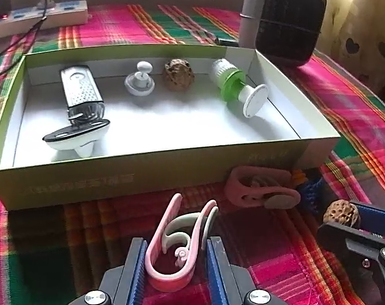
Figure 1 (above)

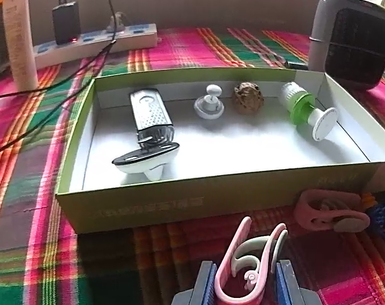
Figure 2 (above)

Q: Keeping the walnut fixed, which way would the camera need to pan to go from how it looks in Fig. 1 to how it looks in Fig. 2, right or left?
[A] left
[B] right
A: [A]
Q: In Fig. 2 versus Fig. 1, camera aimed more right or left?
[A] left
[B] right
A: [A]
